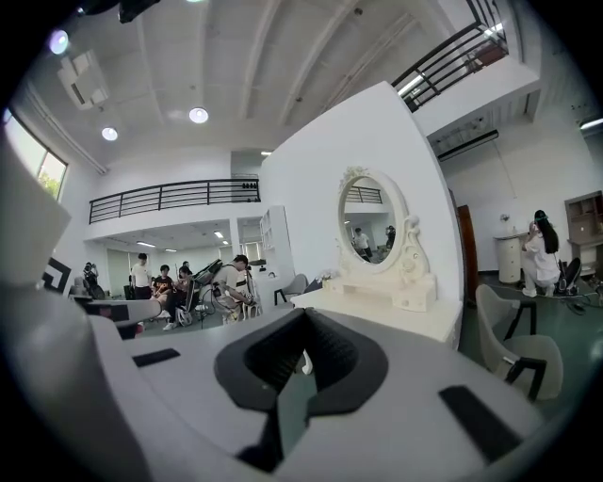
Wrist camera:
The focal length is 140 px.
Query: How much distance separates the camera from the table near (397,316)?
[A] 118 millimetres
[B] 245 millimetres
[C] 507 millimetres
[D] 1050 millimetres
Result: [C]
Query: Please identify which of the spot at pixel (388,278) and the spot at pixel (172,259) is nearest the camera.
[A] the spot at pixel (388,278)
[B] the spot at pixel (172,259)
Result: [A]
Query: Estimate the distance from the camera to the spot at pixel (317,184).
[A] 2685 millimetres
[B] 5376 millimetres
[C] 10765 millimetres
[D] 1341 millimetres
Result: [D]
Query: how far the spot at pixel (388,278) from the table near (397,316)
[A] 166 millimetres
[B] 421 millimetres
[C] 264 millimetres
Result: [C]
Query: What's the z-distance of the spot at pixel (351,245) from the camera?
[A] 528 millimetres
[B] 1027 millimetres
[C] 140 millimetres
[D] 271 millimetres
Result: [B]
